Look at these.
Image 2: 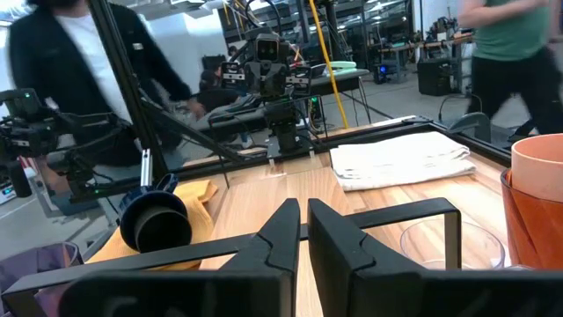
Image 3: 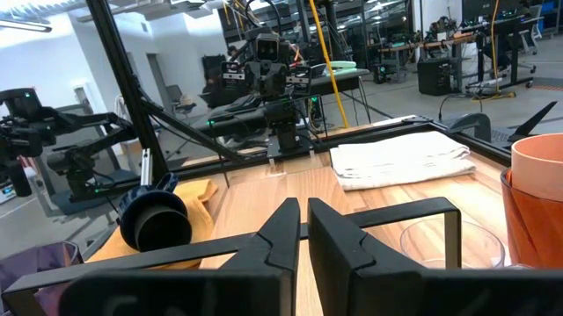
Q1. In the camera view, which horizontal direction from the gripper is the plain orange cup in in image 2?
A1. right

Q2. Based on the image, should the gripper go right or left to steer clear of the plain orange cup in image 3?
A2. left

